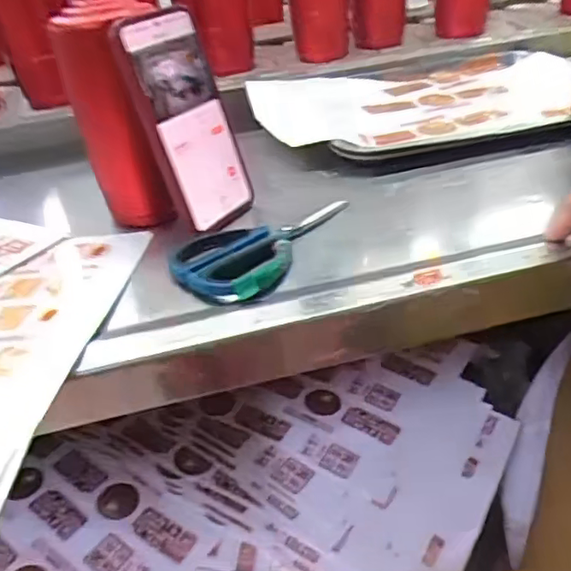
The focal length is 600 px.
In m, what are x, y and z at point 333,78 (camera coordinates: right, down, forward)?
(0.061, -0.261, 0.758)

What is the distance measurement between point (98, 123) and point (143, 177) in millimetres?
59

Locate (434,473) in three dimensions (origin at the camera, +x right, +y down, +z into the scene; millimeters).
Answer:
(146, 184, 585)

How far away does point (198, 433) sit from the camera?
618mm

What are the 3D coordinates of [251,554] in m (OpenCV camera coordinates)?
(-0.029, 0.235, 0.524)

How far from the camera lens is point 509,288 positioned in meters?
0.404

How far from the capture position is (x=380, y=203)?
545mm

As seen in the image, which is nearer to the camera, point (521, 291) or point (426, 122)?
point (521, 291)

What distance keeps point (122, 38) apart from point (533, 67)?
23.08 inches

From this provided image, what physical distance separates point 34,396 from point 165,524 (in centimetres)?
25.9

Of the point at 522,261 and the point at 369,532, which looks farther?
the point at 369,532

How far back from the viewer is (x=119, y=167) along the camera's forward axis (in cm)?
51.2

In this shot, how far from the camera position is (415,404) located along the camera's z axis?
2.145 feet

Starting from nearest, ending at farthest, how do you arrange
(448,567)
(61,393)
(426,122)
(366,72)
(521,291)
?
(61,393) < (521,291) < (448,567) < (426,122) < (366,72)

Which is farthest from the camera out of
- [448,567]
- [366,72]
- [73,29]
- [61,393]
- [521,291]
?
[366,72]

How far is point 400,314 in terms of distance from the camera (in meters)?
0.390

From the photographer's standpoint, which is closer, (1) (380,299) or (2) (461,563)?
(1) (380,299)

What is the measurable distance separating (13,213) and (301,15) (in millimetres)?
615

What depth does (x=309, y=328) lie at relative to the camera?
1.247ft

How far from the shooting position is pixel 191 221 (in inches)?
19.17

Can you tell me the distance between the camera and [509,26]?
987mm

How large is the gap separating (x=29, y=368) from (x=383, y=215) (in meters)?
0.332

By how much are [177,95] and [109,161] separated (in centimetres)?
9.4
